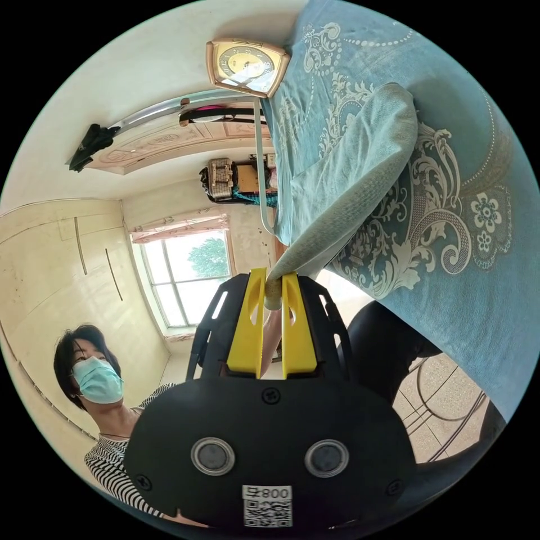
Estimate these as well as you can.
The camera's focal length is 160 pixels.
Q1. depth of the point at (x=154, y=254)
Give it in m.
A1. 3.033 m

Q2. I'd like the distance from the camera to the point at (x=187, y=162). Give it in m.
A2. 1.662 m

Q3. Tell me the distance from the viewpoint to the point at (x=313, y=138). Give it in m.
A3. 0.361 m

